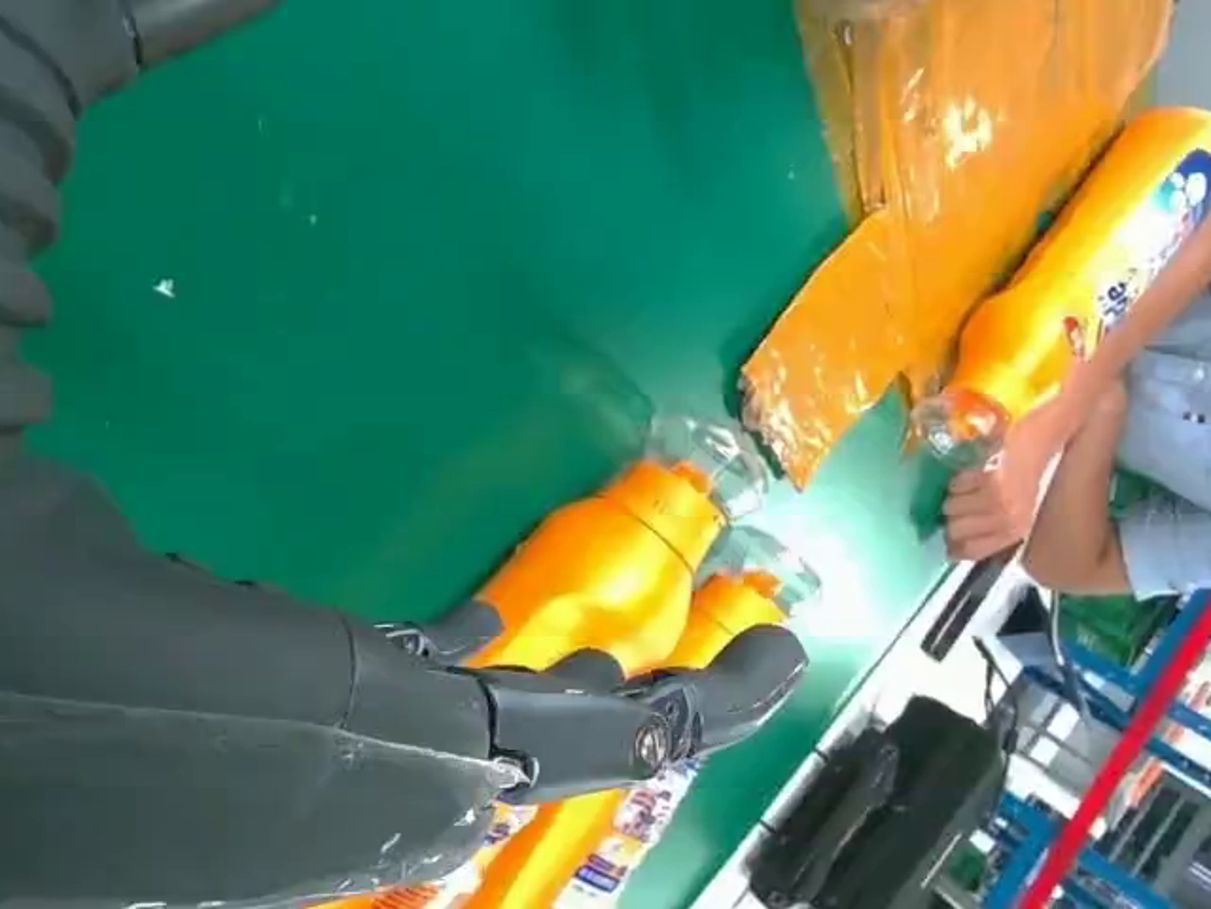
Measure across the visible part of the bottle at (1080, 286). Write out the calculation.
Real size ≈ 7.3 cm
Edge pixels: (1036, 250), (1119, 319)
Apparent size = √((1119 - 1036)² + (319 - 250)²) = 108 px
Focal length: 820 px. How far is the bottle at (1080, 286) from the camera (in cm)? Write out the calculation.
Depth = focal length · real size / apparent size = 820 · 7.3 / 108 = 55.4 cm
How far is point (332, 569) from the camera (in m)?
0.308
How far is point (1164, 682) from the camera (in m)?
2.219
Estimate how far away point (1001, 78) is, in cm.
46.4
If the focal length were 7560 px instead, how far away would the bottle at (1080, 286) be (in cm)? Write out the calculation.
Depth = focal length · real size / apparent size = 7560 · 7.3 / 108 = 511.0 cm
